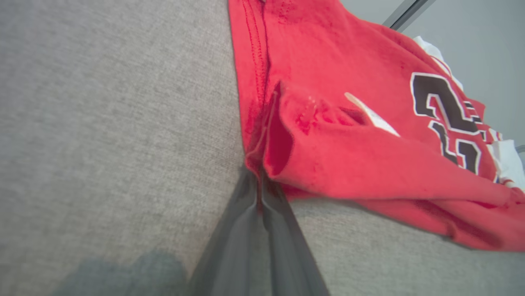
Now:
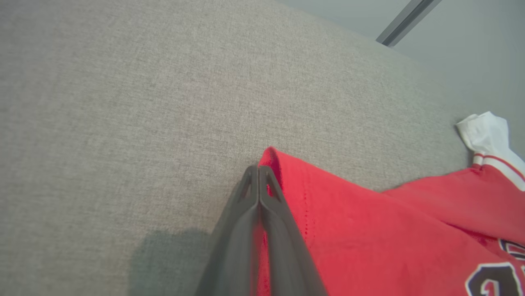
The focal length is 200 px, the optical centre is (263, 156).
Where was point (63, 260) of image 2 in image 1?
[69, 12]
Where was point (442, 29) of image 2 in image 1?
[425, 39]
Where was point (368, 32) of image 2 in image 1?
hidden
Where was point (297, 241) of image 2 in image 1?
on the gripper
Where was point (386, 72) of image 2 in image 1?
hidden
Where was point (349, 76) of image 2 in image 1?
hidden
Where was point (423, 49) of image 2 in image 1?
hidden
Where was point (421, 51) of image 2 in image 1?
hidden
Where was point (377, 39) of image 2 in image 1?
hidden
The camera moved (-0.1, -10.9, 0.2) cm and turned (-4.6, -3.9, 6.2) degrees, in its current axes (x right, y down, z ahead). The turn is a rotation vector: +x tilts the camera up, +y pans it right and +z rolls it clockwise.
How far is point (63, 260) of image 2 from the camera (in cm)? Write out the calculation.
Same point in image 1: (69, 12)
Lens distortion: too large to triangulate
Depth by eye ≈ 8.3 cm
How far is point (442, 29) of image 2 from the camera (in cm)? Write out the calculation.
Same point in image 1: (425, 39)
Lens distortion: too large to triangulate
Depth by eye ≈ 51.6 cm
